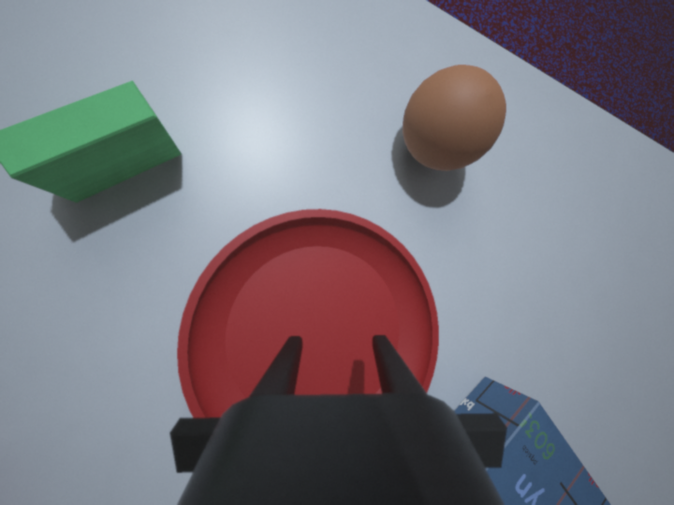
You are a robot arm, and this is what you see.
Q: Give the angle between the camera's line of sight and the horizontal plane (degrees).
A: 75°
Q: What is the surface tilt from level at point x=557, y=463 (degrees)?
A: 0°
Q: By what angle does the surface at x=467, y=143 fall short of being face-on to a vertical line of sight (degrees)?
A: 52°
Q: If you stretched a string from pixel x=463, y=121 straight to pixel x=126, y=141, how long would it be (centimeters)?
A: 15.8 cm
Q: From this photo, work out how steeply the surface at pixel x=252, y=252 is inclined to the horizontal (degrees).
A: 33°
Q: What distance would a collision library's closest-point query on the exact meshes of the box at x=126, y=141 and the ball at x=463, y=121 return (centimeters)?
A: 12.5 cm
